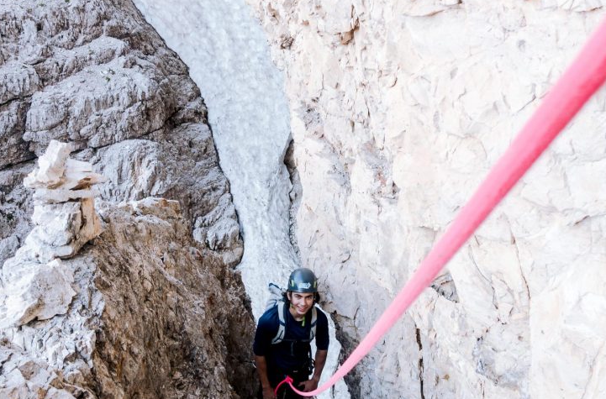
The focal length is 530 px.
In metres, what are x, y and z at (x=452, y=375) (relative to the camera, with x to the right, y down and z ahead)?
(1.23, 1.45, 4.34)

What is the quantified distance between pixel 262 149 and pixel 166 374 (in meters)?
7.74

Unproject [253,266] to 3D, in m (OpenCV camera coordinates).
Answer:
(-0.90, 1.22, 9.51)

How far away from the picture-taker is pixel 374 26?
3572 millimetres

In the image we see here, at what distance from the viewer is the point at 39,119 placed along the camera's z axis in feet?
29.6

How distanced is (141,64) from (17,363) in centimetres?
900

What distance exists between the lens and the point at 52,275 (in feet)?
8.63

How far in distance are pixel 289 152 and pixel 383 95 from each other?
714 centimetres

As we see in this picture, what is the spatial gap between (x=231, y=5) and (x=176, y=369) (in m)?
9.28

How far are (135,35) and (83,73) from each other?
1.47 metres

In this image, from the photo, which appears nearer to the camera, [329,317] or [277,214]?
[329,317]

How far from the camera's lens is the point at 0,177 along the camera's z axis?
29.2ft

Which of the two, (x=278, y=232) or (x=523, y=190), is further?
(x=278, y=232)

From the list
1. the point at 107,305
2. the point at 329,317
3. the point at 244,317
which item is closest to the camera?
the point at 107,305

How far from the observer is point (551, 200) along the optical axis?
216 centimetres

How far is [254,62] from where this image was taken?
10.8 metres

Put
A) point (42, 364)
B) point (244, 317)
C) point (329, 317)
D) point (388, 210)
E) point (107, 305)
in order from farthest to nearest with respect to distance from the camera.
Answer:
point (329, 317), point (244, 317), point (388, 210), point (107, 305), point (42, 364)

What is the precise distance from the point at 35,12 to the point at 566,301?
10141mm

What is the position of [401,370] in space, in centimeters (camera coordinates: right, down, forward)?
(95, 166, 510)

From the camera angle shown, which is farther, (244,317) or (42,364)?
(244,317)

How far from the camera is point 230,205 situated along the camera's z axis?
10.2 m

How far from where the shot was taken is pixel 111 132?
9.39m

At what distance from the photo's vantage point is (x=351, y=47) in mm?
4265
